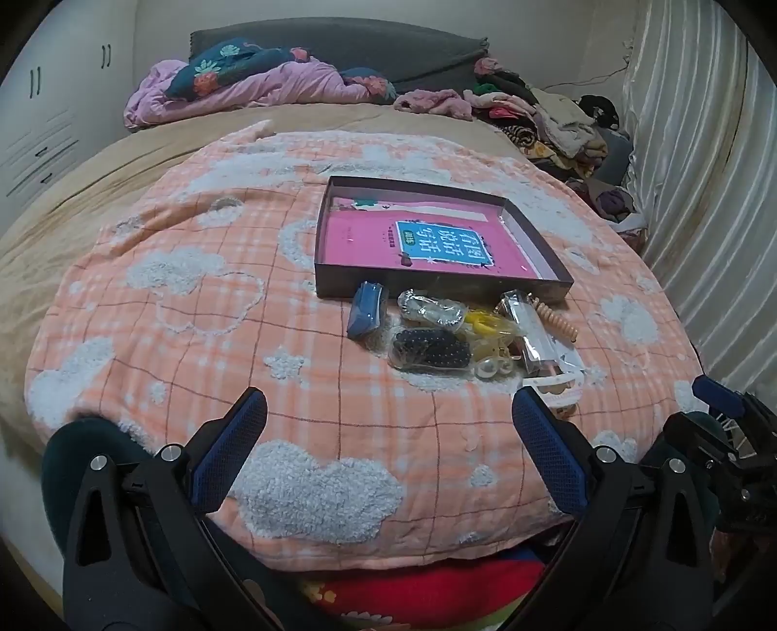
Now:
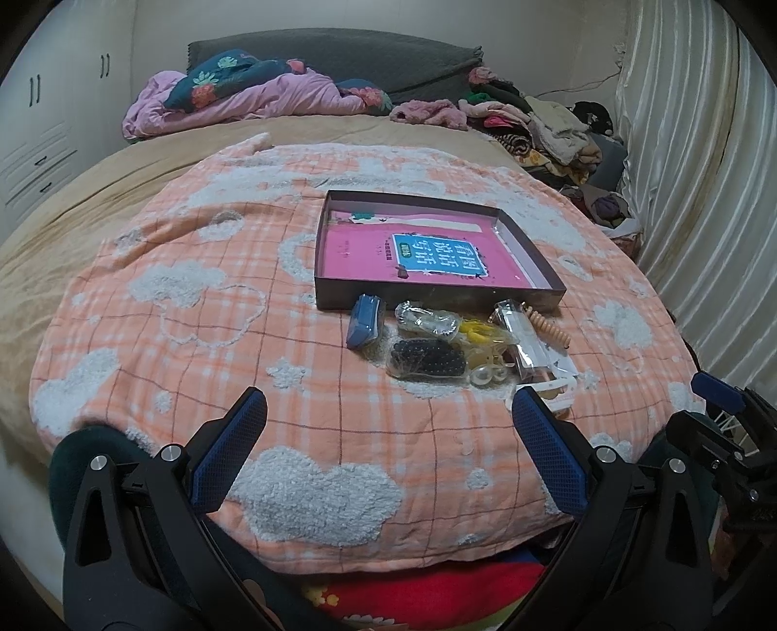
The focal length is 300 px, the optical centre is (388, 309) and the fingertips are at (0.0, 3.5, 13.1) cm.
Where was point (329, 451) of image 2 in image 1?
[327, 445]
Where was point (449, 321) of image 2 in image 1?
[454, 311]
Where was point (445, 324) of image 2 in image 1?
[450, 314]
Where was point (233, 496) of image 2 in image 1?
[228, 491]
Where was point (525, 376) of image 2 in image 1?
[531, 370]
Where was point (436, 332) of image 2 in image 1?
[440, 322]
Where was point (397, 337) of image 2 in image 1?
[400, 326]
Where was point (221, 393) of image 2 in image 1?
[217, 383]
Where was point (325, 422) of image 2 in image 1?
[324, 415]
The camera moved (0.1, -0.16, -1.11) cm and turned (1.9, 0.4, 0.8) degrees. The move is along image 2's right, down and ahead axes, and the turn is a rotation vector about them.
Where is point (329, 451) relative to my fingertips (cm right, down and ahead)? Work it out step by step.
Same point in image 1: (327, 445)
Lens distortion: small
Corrected for the turn = (327, 445) rotated by (-1.9, -0.4, -0.8) degrees = (326, 458)
Parallax in y = 458 − 451 = 7 px, too small to triangulate
Depth by eye ≈ 21.0 cm
Right of the camera ≈ -4.6 cm
Down from the camera ≈ 11.0 cm
From the fingertips = (right, down, depth) − fingertips = (-4.6, 11.0, 21.0) − (0.0, 3.5, 13.1) = (-4.6, 7.5, 7.9) cm
Between the fingers? no
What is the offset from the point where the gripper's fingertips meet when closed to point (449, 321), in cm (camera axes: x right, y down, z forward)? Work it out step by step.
Same point in image 1: (454, 311)
Lens distortion: small
Corrected for the turn = (454, 311) rotated by (-1.9, -0.4, -0.8) degrees = (452, 320)
Parallax in x = 452 − 449 = 3 px, too small to triangulate
Depth by eye ≈ 27.1 cm
Right of the camera = (x − centre x) × depth / focal length = (449 − 388) × 27.1 / 300 = 5.5 cm
Down from the camera = (y − centre y) × depth / focal length = (321 − 309) × 27.1 / 300 = 1.1 cm
From the fingertips = (right, down, depth) − fingertips = (5.5, 1.1, 27.1) − (0.0, 3.5, 13.1) = (5.5, -2.4, 14.0) cm
Between the fingers? no
